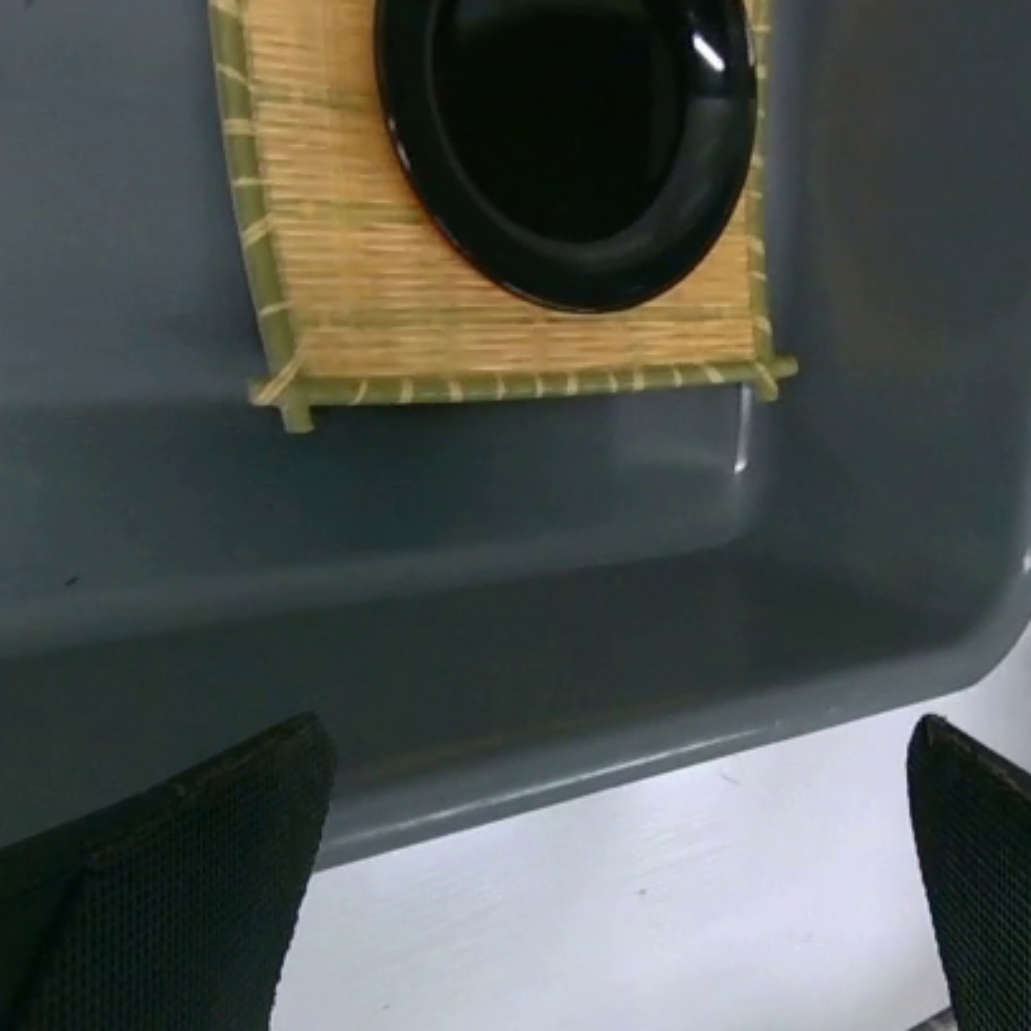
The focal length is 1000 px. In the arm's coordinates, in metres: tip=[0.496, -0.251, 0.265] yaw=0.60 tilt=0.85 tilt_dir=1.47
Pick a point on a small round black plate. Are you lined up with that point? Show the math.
Small round black plate: at (571, 135)
Going straight down, the gripper lands at: (226, 509)
Error right in the picture ≈ 0.120 m
Error up in the picture ≈ 0.125 m
Picture right, in the arm's axes = (cos(yaw), sin(yaw)) = (cos(0.60), sin(0.60)) = (0.825, 0.565)
Picture up, in the arm's axes = (-sin(yaw), cos(yaw)) = (-0.565, 0.825)
Move = error right × picture right + error up × picture up = 0.120 × (0.825, 0.565) + 0.125 × (-0.565, 0.825) = (0.028, 0.171) m
Goal = tip + move = (0.496, -0.251) + (0.028, 0.171) = (0.524, -0.080) m
Distance to move = √(0.028² + 0.171²) = 0.173 m
Lined up (within 0.02 m)? 0.173 ≥ 0.02, so no
